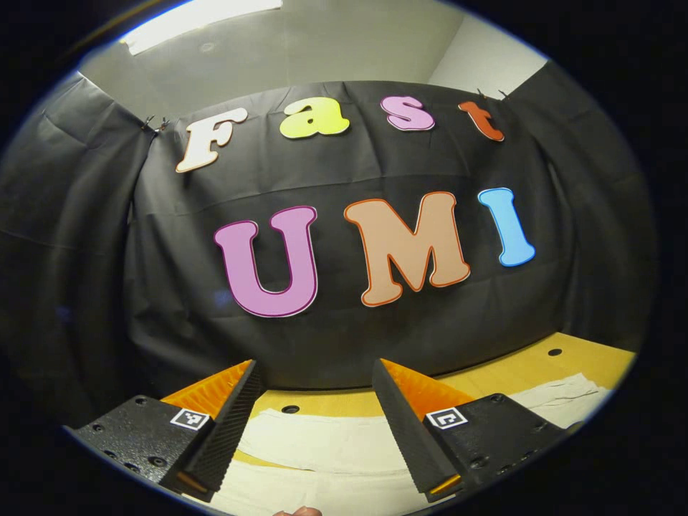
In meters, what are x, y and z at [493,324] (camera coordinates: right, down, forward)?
(0.499, 0.239, 0.611)

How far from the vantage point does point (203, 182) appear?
620mm

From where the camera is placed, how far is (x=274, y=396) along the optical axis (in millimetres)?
605

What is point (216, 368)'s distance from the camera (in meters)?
0.593

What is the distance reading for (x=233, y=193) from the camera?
2.061 feet

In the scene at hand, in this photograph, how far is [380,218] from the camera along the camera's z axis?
62.8 cm

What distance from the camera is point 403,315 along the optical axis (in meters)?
0.619

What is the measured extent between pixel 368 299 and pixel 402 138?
24.07 inches

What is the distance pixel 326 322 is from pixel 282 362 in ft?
0.682

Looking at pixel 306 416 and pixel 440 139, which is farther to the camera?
pixel 440 139

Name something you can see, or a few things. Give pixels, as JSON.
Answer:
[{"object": "black cloth wall", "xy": [75, 251]}, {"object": "trousers", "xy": [318, 444]}]

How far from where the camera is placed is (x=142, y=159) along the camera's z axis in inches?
23.25

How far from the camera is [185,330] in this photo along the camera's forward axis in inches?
22.86

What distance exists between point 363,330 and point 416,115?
0.885 m

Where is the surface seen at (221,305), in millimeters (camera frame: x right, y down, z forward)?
(-362, 163, 603)

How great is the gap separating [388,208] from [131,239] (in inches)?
35.26
